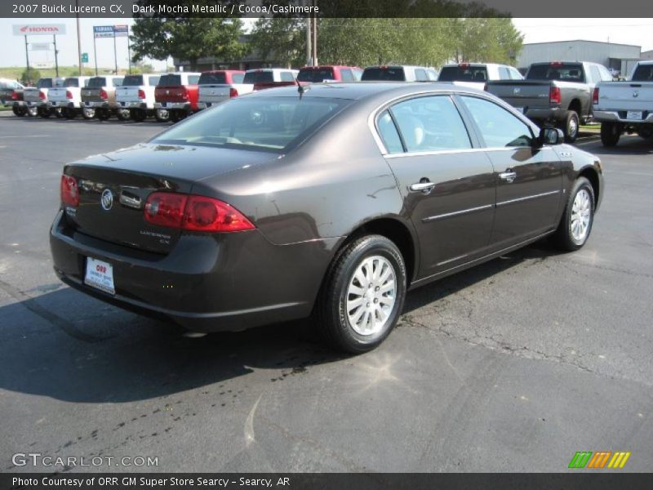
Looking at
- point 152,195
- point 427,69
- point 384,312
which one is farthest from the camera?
point 427,69

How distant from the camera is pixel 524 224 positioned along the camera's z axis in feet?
16.7

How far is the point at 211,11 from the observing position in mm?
44250

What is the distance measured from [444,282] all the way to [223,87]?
18535mm

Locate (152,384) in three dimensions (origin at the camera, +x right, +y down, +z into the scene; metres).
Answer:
(-0.96, 0.77, 3.42)

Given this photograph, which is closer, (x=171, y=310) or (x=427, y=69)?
(x=171, y=310)

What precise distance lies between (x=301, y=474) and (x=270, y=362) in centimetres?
114

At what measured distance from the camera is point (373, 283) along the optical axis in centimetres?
377

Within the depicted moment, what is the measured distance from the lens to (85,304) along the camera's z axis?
4641 mm

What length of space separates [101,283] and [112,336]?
720 mm

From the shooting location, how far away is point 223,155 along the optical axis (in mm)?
3555

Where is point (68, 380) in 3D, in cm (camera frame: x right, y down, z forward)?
(-143, 76, 345)

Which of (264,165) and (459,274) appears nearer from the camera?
(264,165)

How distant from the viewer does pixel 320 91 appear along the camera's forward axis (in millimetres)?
4387

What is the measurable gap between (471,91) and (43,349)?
3559mm

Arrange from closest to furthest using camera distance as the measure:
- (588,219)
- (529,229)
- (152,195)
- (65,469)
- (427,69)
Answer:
(65,469)
(152,195)
(529,229)
(588,219)
(427,69)

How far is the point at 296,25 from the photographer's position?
1735 inches

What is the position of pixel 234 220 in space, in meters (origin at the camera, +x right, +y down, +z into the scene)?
(-0.46, -0.12, 3.10)

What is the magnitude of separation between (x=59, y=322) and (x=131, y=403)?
1395 millimetres

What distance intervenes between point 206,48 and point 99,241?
46871 millimetres

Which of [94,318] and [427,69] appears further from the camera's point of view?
[427,69]

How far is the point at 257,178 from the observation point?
3234 mm

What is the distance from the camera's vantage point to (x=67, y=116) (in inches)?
1236
